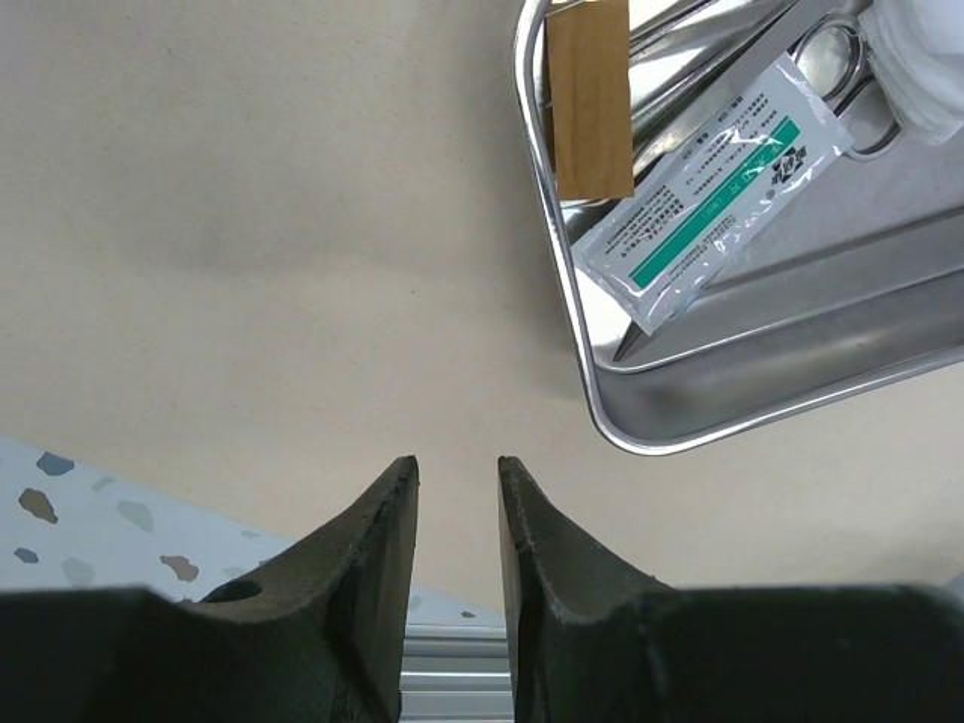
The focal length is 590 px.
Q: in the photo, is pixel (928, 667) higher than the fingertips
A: No.
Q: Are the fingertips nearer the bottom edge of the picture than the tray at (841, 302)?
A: Yes.
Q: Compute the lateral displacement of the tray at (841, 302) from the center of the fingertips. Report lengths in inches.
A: Probably 6.0 in right.
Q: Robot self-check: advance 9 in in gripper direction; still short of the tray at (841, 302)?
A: No.
